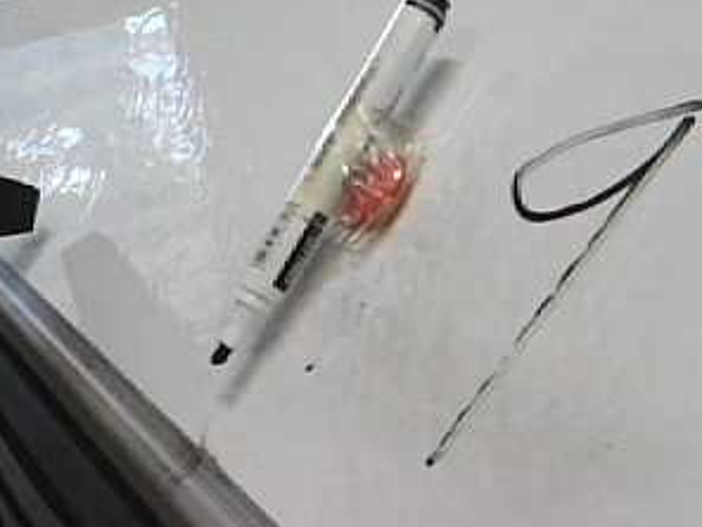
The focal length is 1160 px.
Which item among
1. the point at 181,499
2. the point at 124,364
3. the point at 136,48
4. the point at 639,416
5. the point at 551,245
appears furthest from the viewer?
the point at 136,48

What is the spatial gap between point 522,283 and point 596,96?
6.1 cm

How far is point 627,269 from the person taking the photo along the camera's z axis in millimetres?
302

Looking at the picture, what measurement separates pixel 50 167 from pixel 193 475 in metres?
0.268

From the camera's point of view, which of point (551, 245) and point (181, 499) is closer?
point (551, 245)

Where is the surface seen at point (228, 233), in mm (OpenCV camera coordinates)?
(-46, -11, 439)

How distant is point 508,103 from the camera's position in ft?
1.205

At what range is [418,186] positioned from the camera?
377 mm

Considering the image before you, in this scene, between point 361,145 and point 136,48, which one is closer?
point 361,145

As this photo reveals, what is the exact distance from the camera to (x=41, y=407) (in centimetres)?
59.5

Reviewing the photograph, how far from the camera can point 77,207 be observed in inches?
21.47

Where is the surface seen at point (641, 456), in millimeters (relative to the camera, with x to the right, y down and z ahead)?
(66, 44, 271)

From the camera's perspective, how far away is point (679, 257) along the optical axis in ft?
0.963

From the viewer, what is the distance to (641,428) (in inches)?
10.82

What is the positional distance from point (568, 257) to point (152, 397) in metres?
0.172

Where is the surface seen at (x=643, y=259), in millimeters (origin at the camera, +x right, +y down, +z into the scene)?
(73, -1, 300)

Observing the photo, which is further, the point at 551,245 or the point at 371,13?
the point at 371,13

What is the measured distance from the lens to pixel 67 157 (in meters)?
0.581

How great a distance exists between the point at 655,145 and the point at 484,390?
0.257ft

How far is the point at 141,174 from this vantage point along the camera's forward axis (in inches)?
20.31

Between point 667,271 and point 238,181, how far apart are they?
8.03 inches

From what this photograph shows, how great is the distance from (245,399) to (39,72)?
35.6 centimetres

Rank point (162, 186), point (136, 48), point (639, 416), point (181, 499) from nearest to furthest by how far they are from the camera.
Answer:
point (639, 416) → point (181, 499) → point (162, 186) → point (136, 48)
